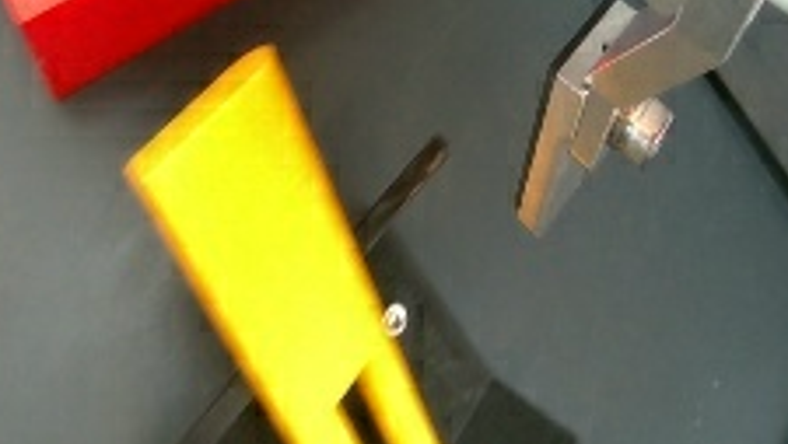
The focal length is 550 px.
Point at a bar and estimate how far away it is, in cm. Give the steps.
Location: (299, 312)
Endpoints: (238, 367), (380, 306)
Apparent span = sqrt((380 - 238)^2 + (367 - 306)^2) = 155 px
True span: about 4.4 cm
Distance from the camera = focal length * true span / apparent span = 550 * 4.4 / 155 = 15.6 cm
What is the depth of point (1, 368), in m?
0.187
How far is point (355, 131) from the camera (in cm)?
24.9
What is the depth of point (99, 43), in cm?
20.2
